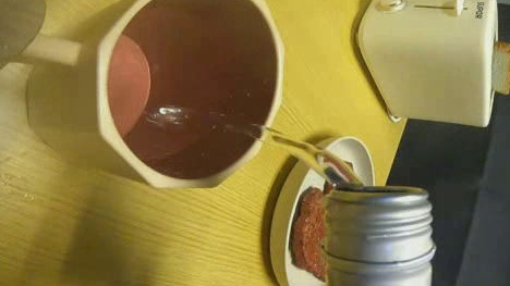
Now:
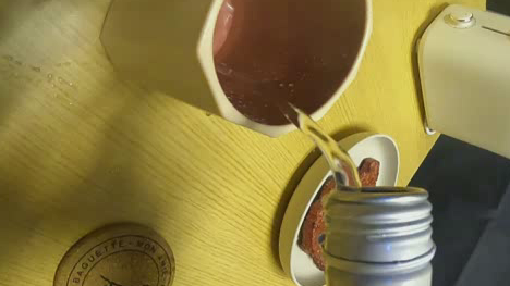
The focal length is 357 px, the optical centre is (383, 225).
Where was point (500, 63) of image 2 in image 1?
[443, 37]
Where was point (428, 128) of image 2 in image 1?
[393, 116]
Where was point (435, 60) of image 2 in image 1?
[378, 49]
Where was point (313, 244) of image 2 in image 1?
[308, 258]
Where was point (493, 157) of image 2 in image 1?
[464, 128]
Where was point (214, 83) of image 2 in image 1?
[129, 157]
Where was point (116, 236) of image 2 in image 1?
out of view
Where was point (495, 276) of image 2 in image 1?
[500, 245]
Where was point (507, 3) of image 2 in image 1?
out of view
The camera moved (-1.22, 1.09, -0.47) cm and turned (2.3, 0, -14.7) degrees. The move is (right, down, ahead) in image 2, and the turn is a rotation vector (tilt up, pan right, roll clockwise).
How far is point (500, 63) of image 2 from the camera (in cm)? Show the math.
Same point in image 1: (443, 37)
Lens distortion: too large to triangulate
Estimated depth ~ 35.2 cm
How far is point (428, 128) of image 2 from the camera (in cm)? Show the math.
Same point in image 1: (393, 116)
Lens distortion: too large to triangulate
Estimated depth ~ 56.3 cm
